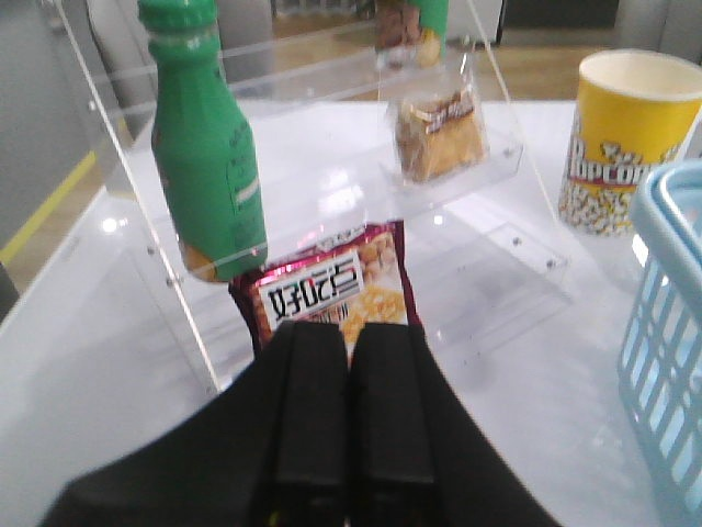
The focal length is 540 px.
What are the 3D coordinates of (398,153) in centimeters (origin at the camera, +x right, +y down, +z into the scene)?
(4.4, -8.0, 50.4)

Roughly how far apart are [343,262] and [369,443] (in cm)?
31.6

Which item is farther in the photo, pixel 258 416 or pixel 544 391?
pixel 544 391

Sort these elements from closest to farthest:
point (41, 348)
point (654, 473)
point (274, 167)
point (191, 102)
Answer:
point (191, 102) < point (654, 473) < point (41, 348) < point (274, 167)

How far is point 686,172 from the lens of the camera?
14.21 inches

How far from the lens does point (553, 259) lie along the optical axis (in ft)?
1.865

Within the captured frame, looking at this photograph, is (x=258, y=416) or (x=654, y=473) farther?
(x=654, y=473)

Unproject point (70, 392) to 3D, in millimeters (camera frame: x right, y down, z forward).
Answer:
(-233, 127, 450)

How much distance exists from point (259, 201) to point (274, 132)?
0.459 meters

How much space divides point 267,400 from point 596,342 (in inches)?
18.29

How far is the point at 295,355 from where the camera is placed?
0.102 m

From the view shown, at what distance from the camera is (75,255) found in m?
0.589

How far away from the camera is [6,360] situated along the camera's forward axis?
0.478 m

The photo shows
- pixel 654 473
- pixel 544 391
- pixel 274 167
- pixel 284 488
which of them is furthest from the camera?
pixel 274 167

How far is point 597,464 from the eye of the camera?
15.45 inches

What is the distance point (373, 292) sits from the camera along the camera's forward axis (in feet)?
1.358

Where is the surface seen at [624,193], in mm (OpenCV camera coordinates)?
(278, -46, 553)

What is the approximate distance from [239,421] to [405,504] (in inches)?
1.02

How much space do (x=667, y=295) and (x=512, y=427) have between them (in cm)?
15.3

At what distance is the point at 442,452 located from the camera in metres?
0.076

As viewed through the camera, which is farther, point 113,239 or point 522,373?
point 113,239

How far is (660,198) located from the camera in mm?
332

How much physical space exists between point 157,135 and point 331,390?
29.0 centimetres
